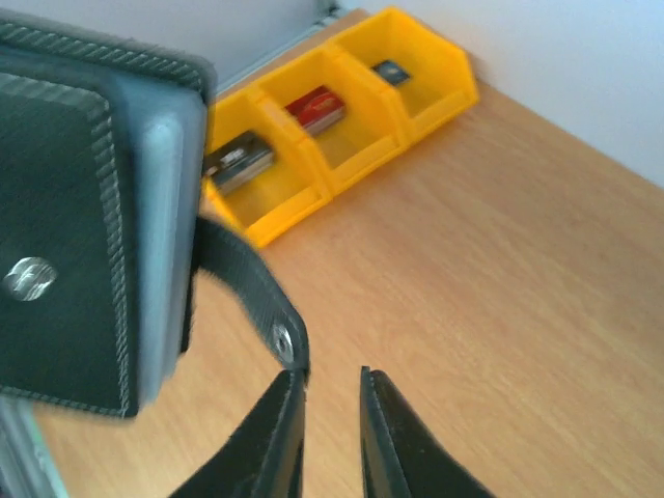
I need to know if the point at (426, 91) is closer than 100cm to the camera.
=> yes
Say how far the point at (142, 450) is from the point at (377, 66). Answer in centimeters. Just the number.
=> 57.9
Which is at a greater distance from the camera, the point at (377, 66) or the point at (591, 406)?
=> point at (377, 66)
